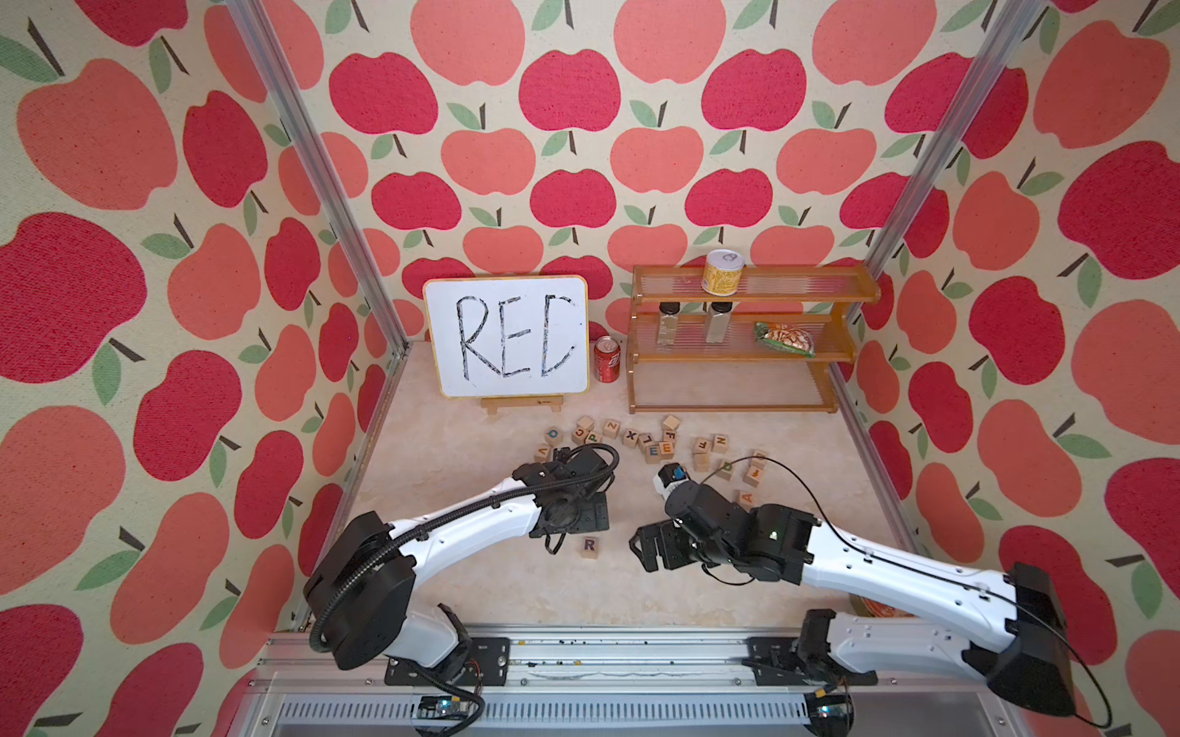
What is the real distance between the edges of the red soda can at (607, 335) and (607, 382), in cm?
12.2
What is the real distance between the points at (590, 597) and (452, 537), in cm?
43.5
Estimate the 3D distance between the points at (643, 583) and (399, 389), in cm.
74.0
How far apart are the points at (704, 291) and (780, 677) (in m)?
0.700
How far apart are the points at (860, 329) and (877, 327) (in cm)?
6.7
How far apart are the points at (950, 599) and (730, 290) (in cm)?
61.7
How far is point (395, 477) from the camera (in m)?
0.979
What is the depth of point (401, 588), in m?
0.412
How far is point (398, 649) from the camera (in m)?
0.537
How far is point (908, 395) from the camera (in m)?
0.960
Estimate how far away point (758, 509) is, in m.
0.584
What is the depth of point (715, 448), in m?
1.000
